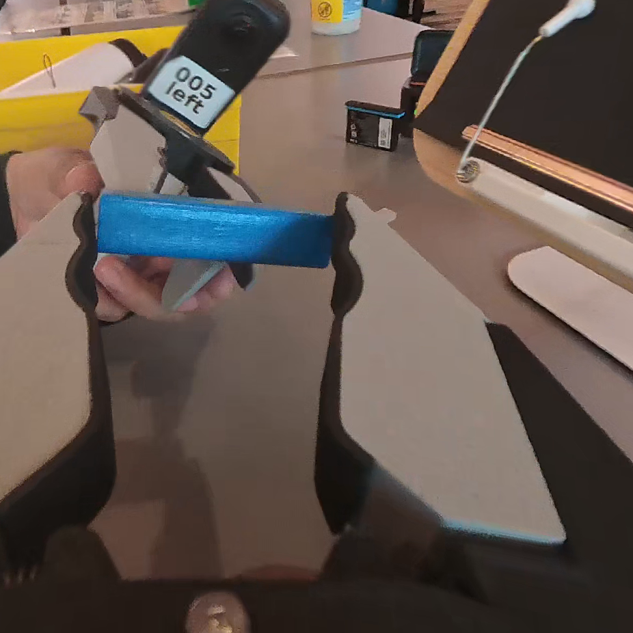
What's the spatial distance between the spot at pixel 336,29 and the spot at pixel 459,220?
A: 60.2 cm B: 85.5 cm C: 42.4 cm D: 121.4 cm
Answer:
A
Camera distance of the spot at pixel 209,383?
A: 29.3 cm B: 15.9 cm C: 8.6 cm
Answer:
A
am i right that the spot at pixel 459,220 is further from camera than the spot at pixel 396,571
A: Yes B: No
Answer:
A
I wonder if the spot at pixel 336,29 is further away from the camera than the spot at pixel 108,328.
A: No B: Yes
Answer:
B
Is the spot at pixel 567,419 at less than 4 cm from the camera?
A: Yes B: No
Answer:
B
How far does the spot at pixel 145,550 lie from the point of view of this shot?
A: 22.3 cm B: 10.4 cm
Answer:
A
